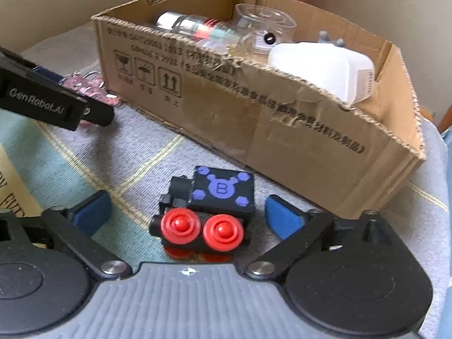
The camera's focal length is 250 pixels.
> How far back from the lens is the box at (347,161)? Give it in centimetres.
11.4 centimetres.
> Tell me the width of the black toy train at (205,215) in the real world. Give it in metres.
0.048 metres.
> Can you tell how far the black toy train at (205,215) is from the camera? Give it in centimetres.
12.2 centimetres.
